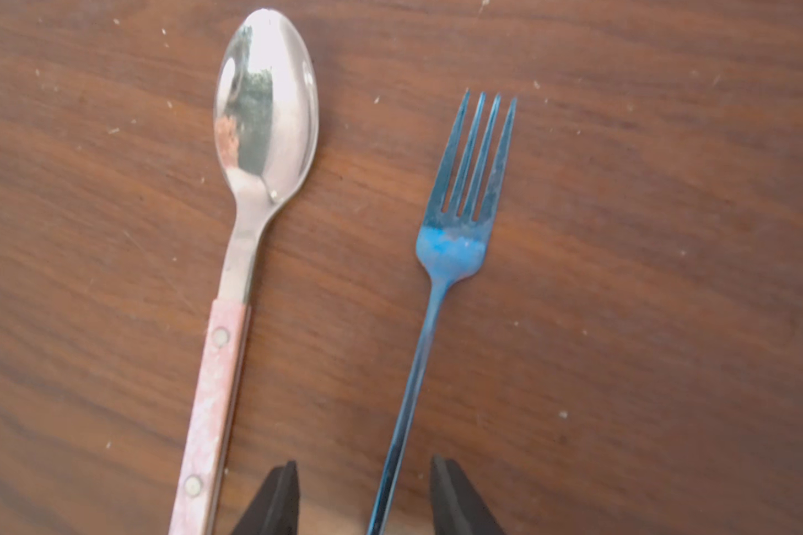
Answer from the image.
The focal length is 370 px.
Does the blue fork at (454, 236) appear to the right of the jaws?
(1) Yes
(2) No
1
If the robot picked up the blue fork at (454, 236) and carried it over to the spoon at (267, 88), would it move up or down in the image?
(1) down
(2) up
2
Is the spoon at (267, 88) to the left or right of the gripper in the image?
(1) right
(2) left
2
